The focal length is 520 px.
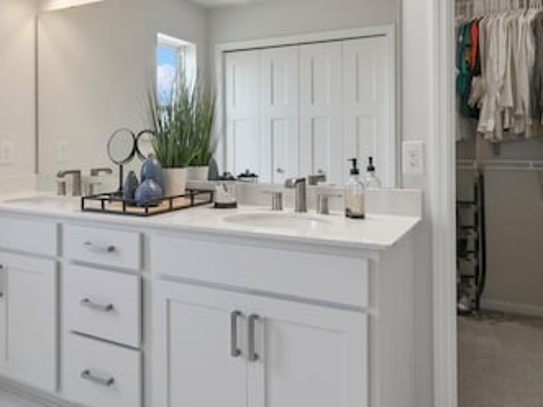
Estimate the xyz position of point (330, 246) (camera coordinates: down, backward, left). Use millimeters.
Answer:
(122, -1562, -166)

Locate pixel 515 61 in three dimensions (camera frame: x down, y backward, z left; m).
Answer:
(-0.81, -3.02, -1.37)

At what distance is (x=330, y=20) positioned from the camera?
2.12 metres

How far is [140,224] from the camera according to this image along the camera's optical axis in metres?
1.88

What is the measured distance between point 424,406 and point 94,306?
51.0 inches

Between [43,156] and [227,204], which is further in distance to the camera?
[43,156]

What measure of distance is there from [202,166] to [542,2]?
2.52 m

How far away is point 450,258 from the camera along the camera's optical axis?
1.99 metres

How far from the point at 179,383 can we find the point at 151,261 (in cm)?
43

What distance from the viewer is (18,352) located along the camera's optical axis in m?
2.23

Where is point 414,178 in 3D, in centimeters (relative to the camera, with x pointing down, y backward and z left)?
(-10, -202, -53)

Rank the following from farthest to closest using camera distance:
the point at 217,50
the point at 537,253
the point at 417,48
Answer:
the point at 537,253 → the point at 217,50 → the point at 417,48

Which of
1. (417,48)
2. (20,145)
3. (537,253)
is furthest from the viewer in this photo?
(537,253)

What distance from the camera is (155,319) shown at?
6.15ft

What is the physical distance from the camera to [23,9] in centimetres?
272

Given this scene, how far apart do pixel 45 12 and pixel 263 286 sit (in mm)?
2157

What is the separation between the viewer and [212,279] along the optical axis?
176 centimetres

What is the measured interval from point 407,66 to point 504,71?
4.37 feet

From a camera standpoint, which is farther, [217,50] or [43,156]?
[43,156]

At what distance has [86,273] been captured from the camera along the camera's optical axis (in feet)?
6.63

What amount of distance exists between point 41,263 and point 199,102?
3.24 feet

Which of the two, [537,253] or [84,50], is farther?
[537,253]

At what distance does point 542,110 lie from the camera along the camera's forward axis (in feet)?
10.1
